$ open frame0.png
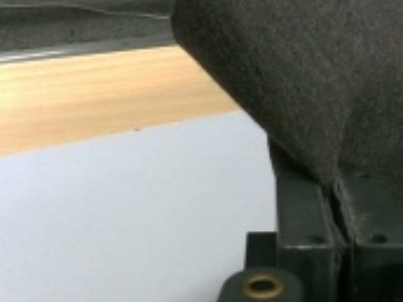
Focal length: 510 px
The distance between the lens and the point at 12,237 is 30.7cm.
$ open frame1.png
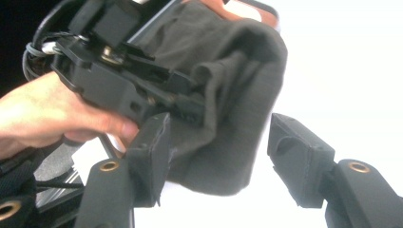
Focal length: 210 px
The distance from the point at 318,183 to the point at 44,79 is 22.3cm.
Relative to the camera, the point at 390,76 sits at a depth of 25.3cm.
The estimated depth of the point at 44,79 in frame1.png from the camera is 18.6cm.
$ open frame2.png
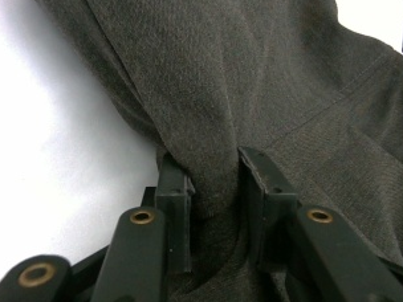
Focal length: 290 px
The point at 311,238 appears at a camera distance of 6.2cm.
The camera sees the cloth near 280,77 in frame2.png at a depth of 16.9cm.
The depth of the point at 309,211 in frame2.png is 7.2cm.
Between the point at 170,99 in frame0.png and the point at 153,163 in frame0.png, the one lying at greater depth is the point at 170,99 in frame0.png.
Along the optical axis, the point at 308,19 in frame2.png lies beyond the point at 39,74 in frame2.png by 5.9cm.
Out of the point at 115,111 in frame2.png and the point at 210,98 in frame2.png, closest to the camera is the point at 210,98 in frame2.png.
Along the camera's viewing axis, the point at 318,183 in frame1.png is 7.1cm out.
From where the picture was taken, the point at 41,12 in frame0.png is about 145.9cm away.
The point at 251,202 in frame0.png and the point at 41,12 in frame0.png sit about 125.7cm from each other.
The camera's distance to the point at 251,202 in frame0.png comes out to 36.1cm.
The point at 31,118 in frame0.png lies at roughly 38.8cm from the camera.
